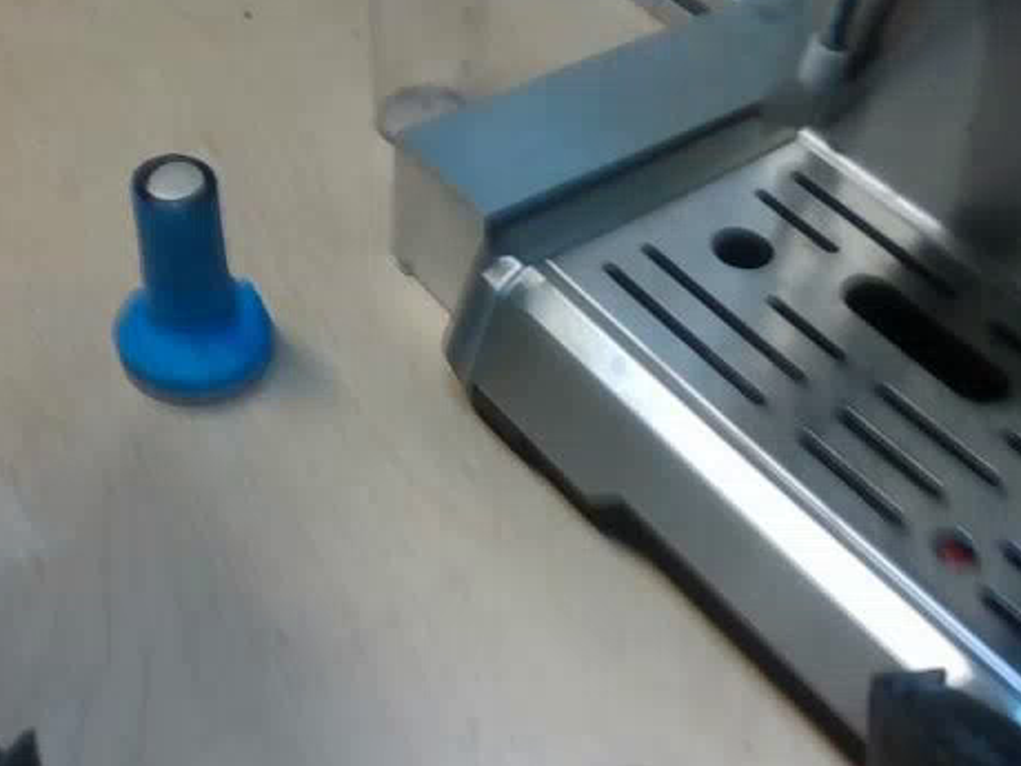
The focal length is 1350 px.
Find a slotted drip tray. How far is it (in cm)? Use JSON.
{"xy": [933, 407], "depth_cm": 37.4}
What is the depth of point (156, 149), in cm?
51.9
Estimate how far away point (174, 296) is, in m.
0.415
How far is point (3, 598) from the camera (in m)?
0.385
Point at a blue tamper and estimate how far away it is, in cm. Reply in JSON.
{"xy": [194, 331], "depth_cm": 42.6}
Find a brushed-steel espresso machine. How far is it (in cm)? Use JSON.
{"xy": [771, 263], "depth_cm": 40.9}
